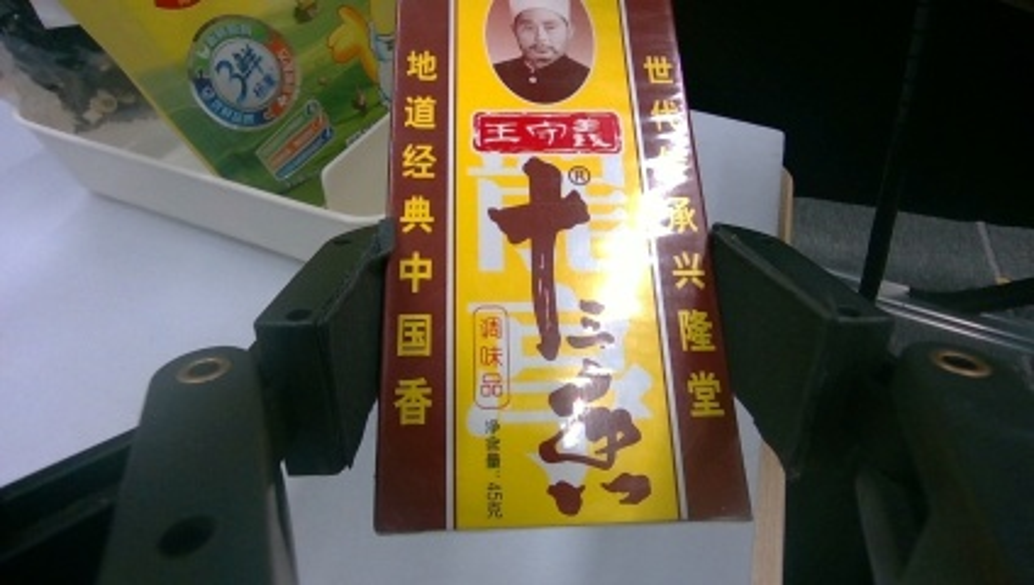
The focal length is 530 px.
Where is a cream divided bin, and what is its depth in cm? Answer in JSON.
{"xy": [130, 162], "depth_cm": 23.9}
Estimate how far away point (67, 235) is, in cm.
27.4
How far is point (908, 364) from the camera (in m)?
0.057
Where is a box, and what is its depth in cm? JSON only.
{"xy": [557, 410], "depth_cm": 7.8}
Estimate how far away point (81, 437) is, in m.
0.200
